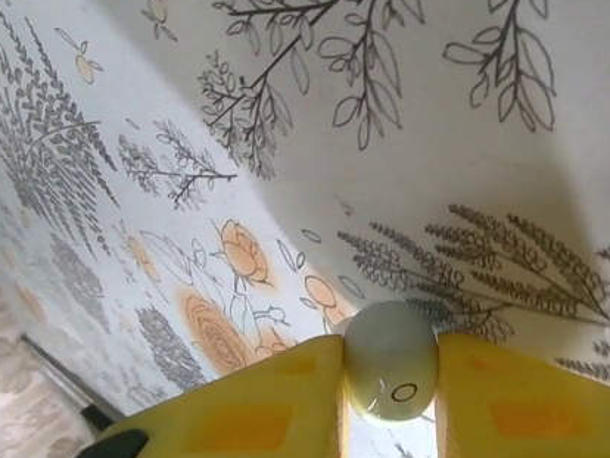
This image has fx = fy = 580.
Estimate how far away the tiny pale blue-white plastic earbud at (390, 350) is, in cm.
8.6
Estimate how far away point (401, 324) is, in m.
0.09
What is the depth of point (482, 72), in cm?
6.7
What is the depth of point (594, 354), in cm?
7.5
